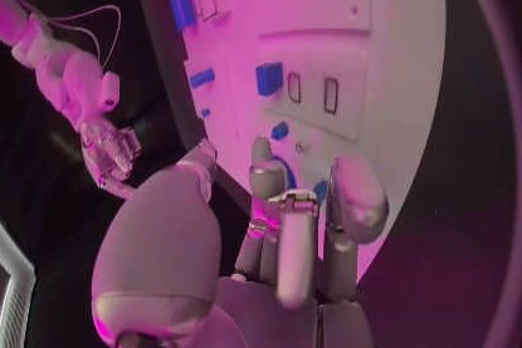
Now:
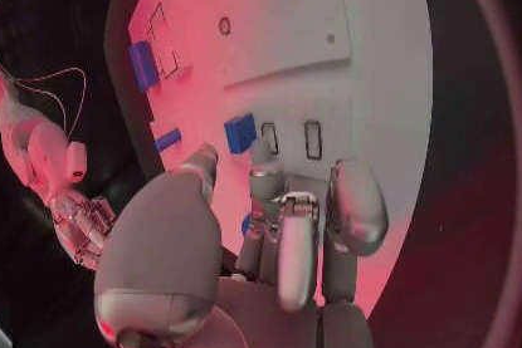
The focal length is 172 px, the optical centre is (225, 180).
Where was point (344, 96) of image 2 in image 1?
[361, 62]
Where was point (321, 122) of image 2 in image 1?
[339, 81]
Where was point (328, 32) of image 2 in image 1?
[353, 4]
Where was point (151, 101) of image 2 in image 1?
[187, 41]
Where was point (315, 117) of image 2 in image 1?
[334, 75]
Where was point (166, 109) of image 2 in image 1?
[202, 50]
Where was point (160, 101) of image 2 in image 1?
[196, 41]
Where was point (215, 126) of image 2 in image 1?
[247, 69]
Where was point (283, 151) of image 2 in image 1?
[304, 101]
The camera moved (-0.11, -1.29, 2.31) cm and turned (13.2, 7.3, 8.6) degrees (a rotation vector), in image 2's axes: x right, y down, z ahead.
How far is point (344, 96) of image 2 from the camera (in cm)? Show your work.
In image 1: (361, 62)
Lens distortion: too large to triangulate
Depth by eye ≈ 8.5 cm
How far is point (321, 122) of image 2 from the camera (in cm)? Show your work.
In image 1: (339, 81)
Lens distortion: too large to triangulate
Depth by eye ≈ 10.2 cm
